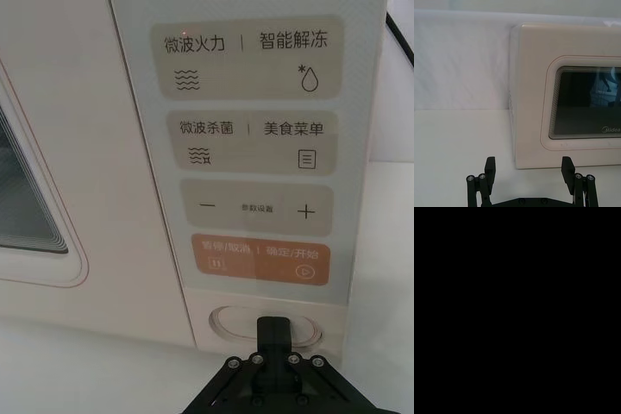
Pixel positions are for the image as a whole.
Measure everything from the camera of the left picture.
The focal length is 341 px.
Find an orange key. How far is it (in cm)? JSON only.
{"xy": [261, 260], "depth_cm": 14.3}
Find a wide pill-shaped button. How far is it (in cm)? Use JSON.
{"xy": [231, 323], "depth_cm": 17.2}
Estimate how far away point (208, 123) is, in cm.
11.4
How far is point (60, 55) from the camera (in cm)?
11.3
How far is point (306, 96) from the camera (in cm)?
10.3
